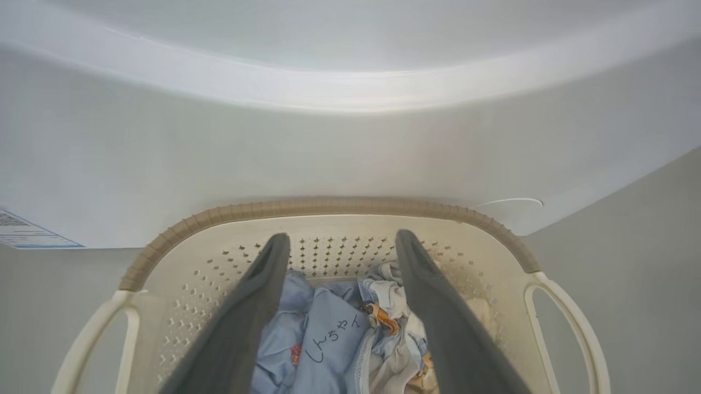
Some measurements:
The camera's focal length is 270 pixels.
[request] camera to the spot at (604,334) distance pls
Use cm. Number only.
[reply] 32.9
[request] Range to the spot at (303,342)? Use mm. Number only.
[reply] 230
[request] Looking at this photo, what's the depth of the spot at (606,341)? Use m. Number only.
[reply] 0.324
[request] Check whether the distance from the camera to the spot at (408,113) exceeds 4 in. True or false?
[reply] True.
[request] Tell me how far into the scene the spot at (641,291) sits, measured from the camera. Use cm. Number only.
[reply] 36.6
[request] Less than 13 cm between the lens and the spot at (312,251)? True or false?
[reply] False.
